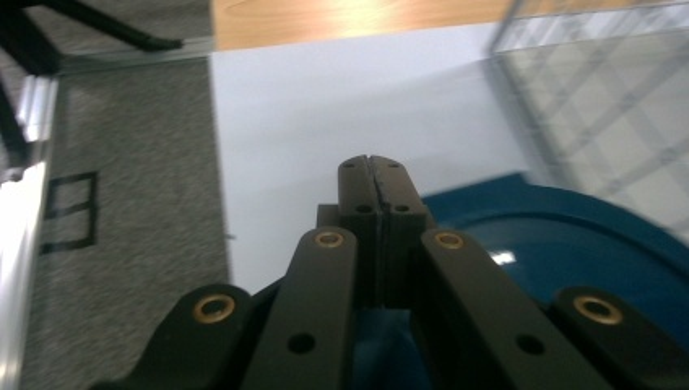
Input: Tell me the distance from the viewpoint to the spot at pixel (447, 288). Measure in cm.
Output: Around 6.4 cm.
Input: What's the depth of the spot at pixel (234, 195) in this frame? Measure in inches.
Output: 6.9 in, roughly.
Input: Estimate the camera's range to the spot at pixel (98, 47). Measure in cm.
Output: Estimated at 105.4 cm.
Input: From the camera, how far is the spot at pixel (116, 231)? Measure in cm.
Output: 82.1 cm from the camera.
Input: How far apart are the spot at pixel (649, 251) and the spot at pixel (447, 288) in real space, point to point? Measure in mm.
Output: Roughly 78 mm.
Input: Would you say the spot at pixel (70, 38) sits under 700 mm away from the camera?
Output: No
